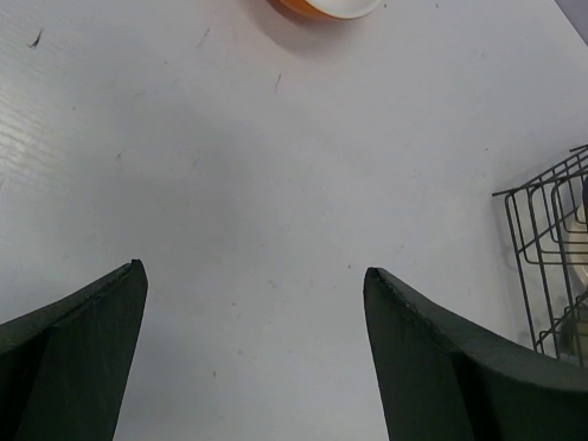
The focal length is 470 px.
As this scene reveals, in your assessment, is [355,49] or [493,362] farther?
[355,49]

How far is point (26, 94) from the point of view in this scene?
25.7 cm

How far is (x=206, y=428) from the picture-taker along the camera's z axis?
12.73 inches

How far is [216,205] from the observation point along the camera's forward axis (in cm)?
32.5

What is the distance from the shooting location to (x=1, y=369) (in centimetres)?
7.1

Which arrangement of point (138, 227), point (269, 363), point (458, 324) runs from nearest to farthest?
1. point (458, 324)
2. point (138, 227)
3. point (269, 363)

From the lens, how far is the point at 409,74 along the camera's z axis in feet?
1.420

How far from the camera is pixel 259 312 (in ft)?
1.134

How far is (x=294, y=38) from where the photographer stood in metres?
0.360

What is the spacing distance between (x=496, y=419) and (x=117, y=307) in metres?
0.094

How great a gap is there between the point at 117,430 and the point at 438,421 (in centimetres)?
26.4

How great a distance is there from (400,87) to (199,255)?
243 mm

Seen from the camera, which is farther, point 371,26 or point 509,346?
point 371,26

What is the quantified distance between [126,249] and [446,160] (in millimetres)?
319

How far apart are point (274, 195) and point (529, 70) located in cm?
37.7

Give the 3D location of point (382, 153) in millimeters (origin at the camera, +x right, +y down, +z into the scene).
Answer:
(78, -59, 415)

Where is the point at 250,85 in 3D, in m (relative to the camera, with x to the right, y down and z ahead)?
(-0.032, -0.099, 0.339)

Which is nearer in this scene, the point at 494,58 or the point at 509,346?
the point at 509,346

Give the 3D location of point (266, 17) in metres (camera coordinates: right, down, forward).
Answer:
(-0.021, -0.152, 0.345)

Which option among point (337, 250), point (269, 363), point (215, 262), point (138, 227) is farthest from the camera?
point (337, 250)

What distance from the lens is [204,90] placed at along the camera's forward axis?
1.045ft

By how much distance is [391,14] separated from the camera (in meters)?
0.419

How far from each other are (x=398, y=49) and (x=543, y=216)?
0.285m
